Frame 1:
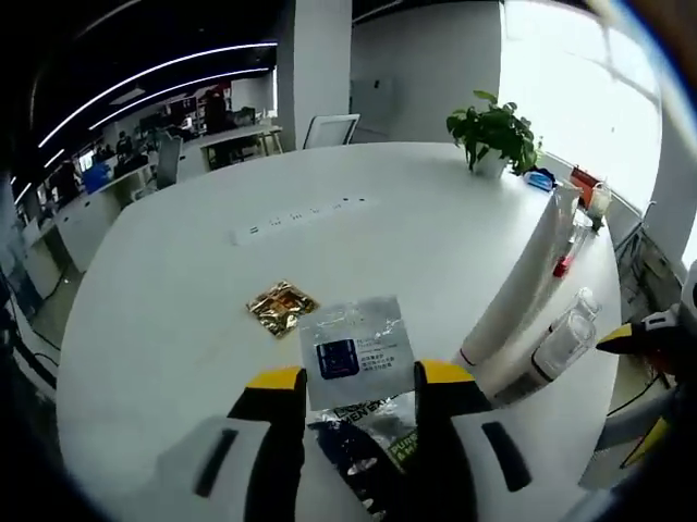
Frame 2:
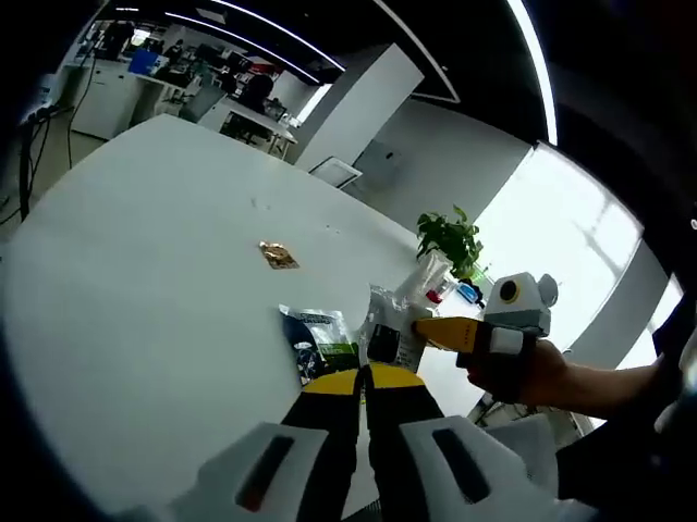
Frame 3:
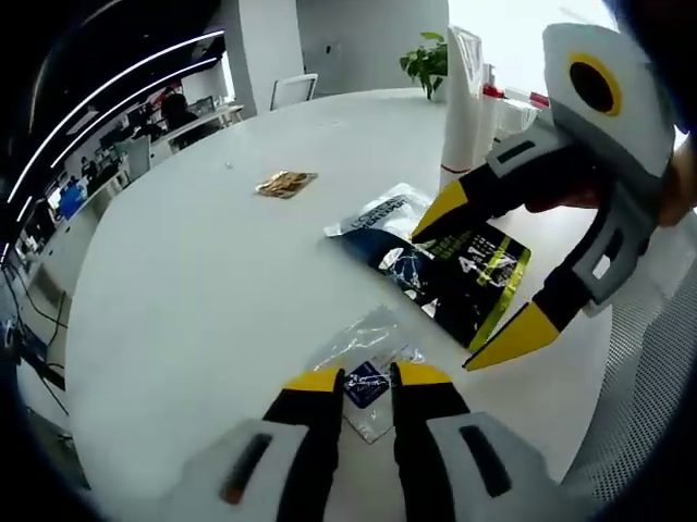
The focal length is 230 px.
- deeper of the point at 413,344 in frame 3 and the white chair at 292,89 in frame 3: the white chair at 292,89 in frame 3
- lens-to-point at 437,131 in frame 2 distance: 282.0 centimeters
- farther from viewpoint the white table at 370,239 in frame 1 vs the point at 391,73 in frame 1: the point at 391,73 in frame 1
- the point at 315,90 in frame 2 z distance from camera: 464.3 centimeters
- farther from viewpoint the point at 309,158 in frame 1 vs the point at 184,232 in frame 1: the point at 309,158 in frame 1
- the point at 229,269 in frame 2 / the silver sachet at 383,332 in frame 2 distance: 25.5 centimeters
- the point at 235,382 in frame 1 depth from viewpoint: 17.8 centimeters
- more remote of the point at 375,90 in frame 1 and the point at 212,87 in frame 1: the point at 212,87 in frame 1
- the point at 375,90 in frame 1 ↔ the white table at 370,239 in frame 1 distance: 317.4 centimeters
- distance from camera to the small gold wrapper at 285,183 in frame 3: 28.4 centimeters
